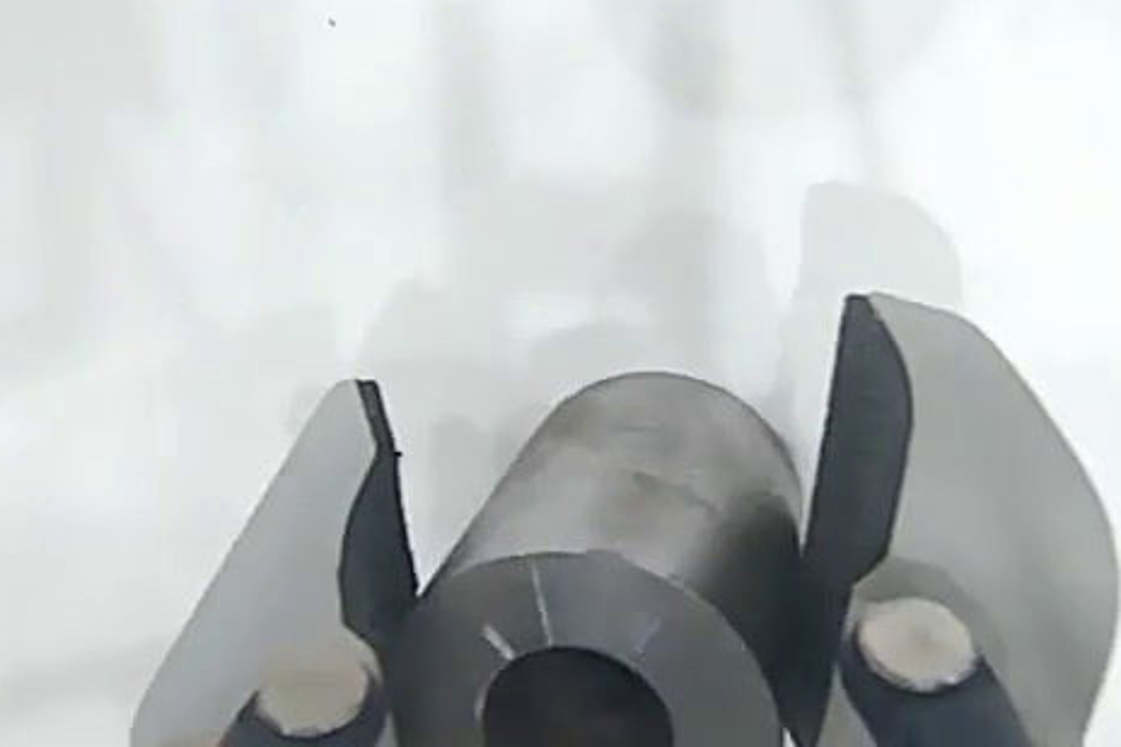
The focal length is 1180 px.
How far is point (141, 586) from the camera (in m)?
0.174
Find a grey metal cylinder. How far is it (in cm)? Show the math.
Pixel: (593, 656)
Edge pixels: (416, 609), (783, 651)
Size in pixels = √((783 − 416)² + (651 − 609)²) = 369 px
Actual size ≈ 3.2 cm
Distance from the camera = focal length × actual size / size in pixels = 1180 × 3.2 / 369 = 10.2 cm
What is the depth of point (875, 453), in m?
0.106
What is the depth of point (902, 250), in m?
0.141
